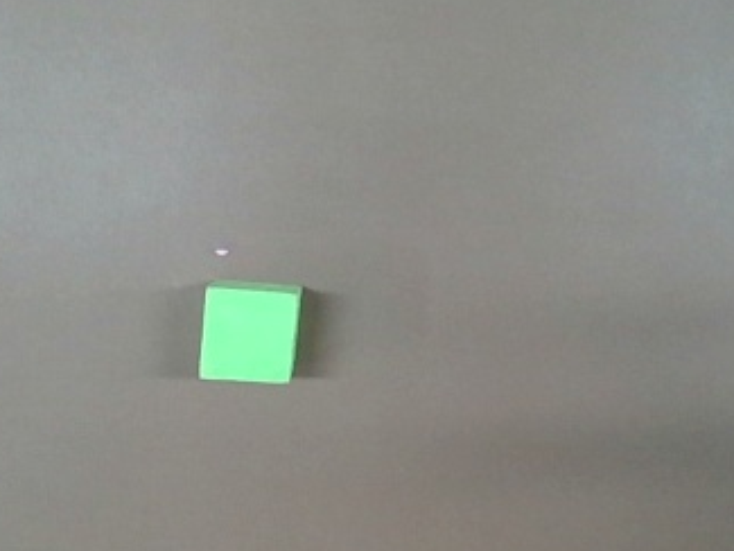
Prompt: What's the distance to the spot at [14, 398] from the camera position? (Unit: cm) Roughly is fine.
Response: 62

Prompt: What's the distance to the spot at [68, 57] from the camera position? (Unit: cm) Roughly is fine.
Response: 61

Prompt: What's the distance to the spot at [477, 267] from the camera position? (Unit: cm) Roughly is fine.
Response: 62

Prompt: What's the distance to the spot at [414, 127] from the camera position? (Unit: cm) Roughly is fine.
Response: 62

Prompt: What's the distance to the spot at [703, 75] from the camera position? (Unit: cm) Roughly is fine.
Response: 62

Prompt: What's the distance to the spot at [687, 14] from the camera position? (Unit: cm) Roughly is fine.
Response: 62

